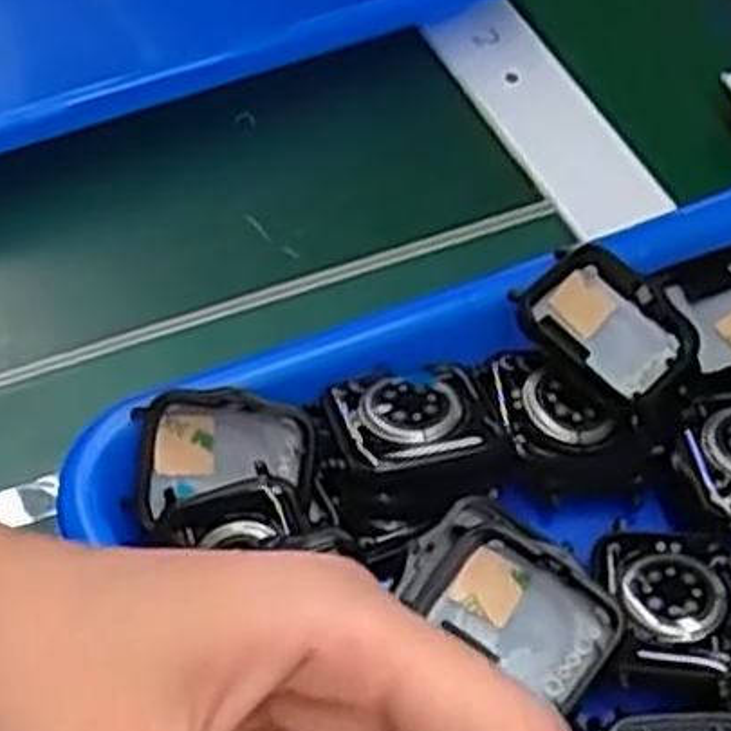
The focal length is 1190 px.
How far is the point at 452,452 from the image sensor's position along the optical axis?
0.29 m

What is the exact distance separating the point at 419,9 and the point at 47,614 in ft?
1.01

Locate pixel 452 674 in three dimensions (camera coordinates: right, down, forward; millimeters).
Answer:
(13, 49, 187)

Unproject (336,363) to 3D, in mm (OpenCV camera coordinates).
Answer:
(-8, 0, 313)

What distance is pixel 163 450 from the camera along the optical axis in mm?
290

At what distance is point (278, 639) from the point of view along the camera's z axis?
18.7 centimetres

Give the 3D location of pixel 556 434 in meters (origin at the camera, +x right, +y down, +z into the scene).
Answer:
(0.047, 0.018, 0.306)

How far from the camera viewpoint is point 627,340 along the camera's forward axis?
32.4 centimetres

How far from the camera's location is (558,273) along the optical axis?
32.5 centimetres

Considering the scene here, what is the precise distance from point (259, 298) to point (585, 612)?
147 mm

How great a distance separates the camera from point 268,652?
7.30 inches

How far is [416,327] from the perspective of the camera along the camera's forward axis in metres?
0.32

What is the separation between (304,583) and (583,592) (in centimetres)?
9.9

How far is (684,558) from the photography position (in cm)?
29.5

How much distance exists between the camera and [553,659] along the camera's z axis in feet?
0.89
